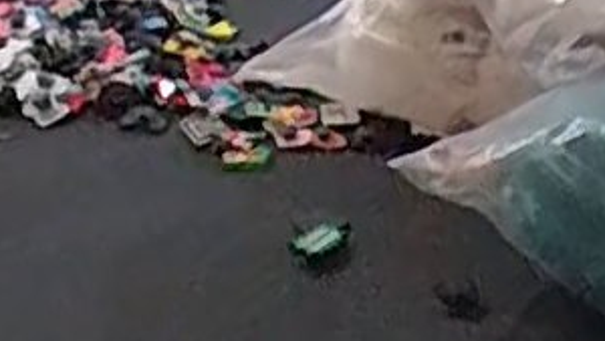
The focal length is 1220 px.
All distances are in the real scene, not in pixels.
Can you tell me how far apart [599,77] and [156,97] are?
32.3 cm

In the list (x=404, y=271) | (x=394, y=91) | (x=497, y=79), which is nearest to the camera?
(x=404, y=271)

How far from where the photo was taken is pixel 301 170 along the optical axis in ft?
2.313

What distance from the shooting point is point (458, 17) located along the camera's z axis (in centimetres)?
70.1

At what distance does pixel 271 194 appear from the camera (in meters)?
0.676

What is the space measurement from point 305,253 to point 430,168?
0.084 metres

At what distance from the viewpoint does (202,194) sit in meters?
0.682

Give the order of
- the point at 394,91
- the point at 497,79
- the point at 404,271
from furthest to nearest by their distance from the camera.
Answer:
the point at 394,91
the point at 497,79
the point at 404,271

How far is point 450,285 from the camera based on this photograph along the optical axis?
585 millimetres

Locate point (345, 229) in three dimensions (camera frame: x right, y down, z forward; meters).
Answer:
(0.023, 0.030, 0.634)

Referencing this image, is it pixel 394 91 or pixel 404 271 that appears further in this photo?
pixel 394 91

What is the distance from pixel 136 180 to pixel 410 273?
184mm

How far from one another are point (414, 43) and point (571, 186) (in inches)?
8.77

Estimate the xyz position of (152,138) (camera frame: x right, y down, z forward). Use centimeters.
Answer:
(-9.1, -1.9, 74.9)

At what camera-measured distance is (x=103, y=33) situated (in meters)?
0.844

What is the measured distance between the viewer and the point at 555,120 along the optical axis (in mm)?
529

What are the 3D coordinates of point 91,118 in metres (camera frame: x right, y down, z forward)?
(-0.131, -0.032, 0.772)

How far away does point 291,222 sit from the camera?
25.14 inches

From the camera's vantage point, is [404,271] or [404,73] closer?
[404,271]

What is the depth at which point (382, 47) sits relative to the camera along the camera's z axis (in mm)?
733

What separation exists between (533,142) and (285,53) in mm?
283

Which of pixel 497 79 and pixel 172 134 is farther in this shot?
pixel 172 134

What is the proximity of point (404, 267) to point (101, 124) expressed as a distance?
24.9 centimetres
